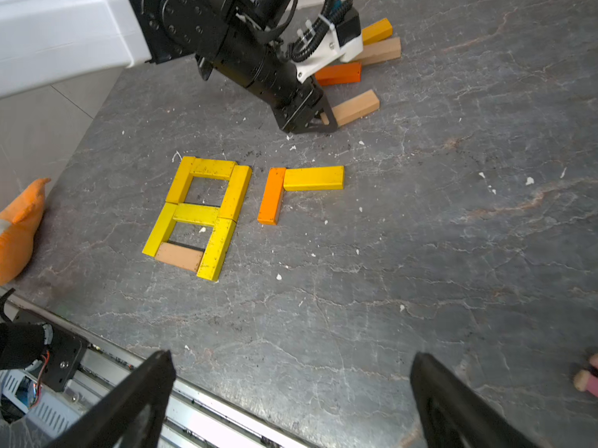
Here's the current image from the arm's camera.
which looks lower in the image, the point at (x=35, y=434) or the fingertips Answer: The point at (x=35, y=434).
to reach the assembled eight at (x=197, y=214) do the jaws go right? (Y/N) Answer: N.
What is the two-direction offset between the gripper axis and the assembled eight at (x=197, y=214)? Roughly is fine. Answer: 16 cm left, 10 cm down.
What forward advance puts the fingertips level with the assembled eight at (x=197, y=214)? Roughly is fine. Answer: Approximately 32 cm.
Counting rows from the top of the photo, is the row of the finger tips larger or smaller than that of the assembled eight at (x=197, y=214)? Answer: Larger.
